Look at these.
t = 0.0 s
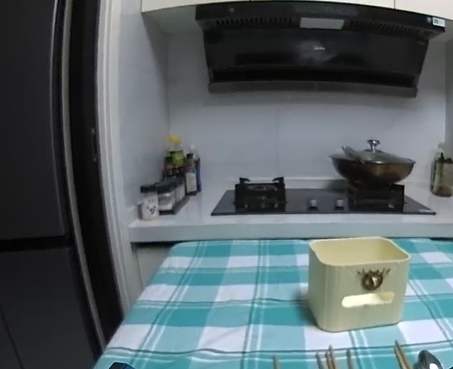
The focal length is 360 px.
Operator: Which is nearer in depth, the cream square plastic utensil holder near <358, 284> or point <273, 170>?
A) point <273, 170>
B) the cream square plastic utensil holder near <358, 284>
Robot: B
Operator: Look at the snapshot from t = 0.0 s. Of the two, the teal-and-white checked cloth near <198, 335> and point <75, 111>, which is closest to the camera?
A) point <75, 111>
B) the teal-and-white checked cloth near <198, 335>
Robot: B
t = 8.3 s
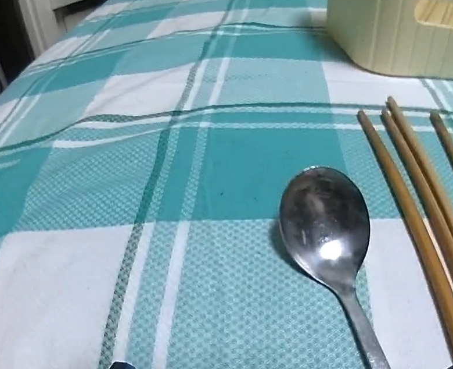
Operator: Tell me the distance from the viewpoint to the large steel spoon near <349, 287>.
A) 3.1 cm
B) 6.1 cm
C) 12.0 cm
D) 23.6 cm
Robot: C
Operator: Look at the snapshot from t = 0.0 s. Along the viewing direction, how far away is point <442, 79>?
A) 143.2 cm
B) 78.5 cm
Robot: A
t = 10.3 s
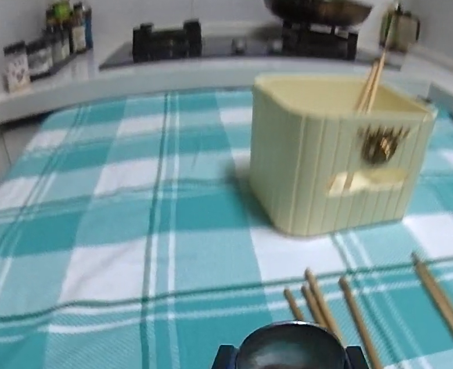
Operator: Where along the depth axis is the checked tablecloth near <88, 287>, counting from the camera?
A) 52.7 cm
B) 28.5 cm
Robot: B
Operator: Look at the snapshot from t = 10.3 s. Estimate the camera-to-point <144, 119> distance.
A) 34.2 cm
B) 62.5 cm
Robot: B
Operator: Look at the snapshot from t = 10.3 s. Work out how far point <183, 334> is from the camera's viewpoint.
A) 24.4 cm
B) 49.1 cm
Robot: A
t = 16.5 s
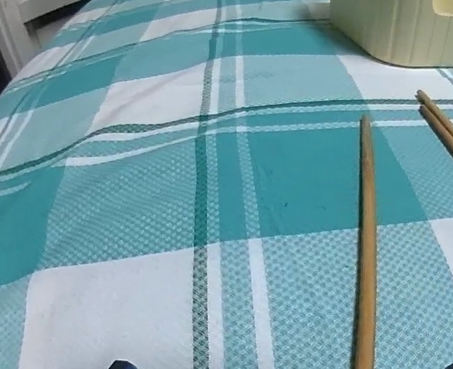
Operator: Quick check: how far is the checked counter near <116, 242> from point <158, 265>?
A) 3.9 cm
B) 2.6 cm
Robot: B
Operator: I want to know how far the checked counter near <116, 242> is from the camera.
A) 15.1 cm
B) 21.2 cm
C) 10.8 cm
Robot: A
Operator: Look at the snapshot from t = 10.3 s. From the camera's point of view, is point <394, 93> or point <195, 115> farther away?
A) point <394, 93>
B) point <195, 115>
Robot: B
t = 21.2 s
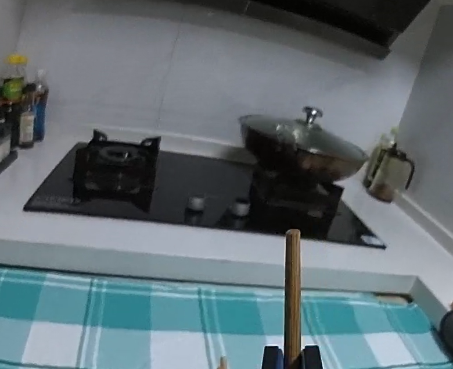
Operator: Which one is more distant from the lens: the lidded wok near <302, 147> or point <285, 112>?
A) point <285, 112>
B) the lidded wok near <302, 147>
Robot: A
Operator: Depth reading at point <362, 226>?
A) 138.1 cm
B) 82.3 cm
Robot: B
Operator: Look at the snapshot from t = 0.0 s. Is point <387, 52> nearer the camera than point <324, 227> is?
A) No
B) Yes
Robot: A
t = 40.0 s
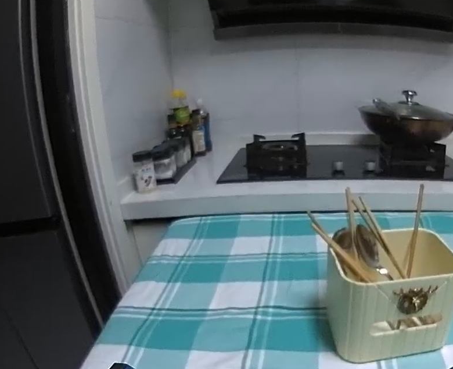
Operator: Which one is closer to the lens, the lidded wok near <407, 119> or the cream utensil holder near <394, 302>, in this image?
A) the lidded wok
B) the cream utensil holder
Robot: B
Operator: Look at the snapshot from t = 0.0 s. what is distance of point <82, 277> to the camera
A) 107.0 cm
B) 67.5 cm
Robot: A
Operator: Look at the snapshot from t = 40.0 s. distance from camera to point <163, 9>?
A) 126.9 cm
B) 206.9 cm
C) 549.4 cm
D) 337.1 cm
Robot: A
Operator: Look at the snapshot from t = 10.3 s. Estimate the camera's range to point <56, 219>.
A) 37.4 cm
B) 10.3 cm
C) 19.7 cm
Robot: A
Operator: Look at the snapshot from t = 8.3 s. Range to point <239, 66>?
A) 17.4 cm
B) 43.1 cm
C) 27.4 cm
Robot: C
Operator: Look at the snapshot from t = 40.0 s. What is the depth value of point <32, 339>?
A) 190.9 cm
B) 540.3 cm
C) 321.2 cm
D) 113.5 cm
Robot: D
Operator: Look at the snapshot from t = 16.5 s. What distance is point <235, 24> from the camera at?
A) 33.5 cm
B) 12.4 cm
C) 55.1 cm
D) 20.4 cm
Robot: A
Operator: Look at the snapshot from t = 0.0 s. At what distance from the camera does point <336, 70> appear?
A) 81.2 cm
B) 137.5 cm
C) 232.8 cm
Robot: B
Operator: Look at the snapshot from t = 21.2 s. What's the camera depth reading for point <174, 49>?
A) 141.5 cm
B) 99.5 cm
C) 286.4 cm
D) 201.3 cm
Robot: B
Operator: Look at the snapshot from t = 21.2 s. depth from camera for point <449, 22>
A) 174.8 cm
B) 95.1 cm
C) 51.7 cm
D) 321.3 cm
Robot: B
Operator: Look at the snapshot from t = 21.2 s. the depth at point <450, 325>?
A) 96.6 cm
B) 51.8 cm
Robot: B
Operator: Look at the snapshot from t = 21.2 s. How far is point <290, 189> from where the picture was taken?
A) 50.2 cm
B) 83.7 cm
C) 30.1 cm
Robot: B
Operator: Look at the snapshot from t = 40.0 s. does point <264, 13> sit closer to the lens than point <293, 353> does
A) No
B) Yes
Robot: A
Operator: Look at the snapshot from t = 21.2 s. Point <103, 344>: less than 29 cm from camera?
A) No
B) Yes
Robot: A
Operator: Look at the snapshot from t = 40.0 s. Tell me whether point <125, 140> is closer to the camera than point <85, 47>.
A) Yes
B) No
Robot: B
